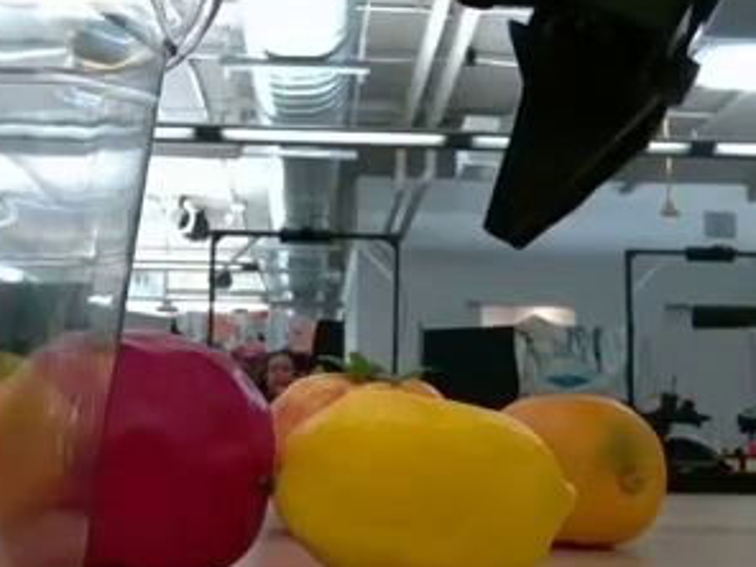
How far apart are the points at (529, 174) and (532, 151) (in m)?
0.009
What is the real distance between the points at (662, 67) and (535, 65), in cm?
4.9
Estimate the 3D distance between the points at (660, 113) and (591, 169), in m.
0.046
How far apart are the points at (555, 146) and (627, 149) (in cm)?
8.3
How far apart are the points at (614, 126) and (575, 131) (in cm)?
1.5
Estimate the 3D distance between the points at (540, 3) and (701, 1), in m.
0.130
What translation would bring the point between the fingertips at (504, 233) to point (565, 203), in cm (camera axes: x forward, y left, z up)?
2.0, -3.3, 1.7
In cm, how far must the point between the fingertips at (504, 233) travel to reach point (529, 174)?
4.7
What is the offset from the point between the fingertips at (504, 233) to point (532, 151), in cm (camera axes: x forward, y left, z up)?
-4.7, -0.1, 2.4
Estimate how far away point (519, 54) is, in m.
0.309
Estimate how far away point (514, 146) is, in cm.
32.4
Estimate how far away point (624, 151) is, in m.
0.382
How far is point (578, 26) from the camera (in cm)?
29.0
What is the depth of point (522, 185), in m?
0.327
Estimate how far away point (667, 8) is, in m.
0.256
